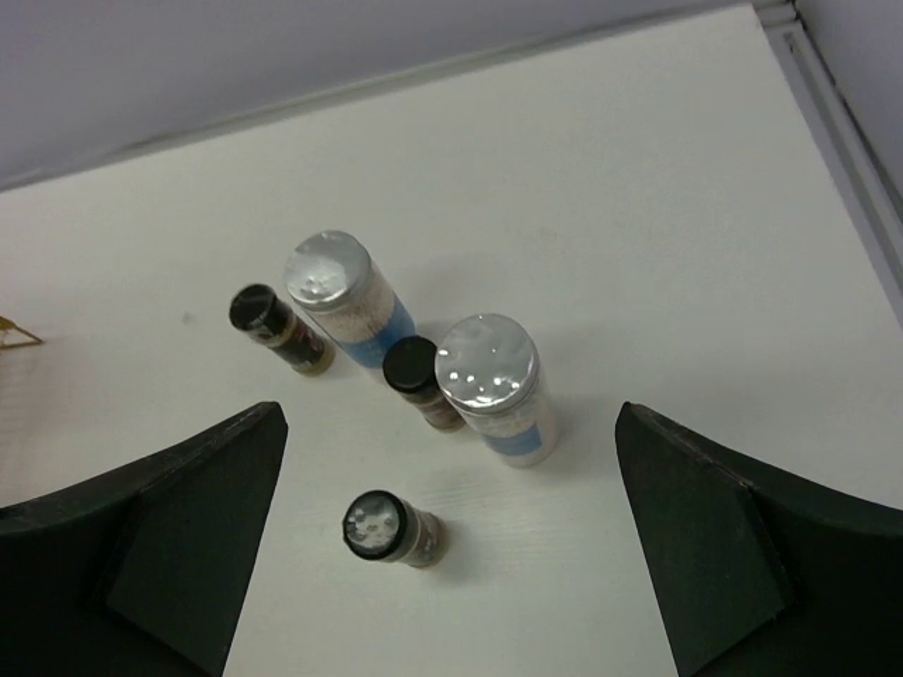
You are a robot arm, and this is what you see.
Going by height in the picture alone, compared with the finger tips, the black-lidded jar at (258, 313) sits higher.
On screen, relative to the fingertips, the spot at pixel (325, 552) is lower.
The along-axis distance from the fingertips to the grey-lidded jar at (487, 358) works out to 4in.
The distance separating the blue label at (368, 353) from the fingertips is 11in.
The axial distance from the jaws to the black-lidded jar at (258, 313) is 8in.
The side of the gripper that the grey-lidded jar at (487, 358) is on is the right.
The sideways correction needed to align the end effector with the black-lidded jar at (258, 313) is 6in left.
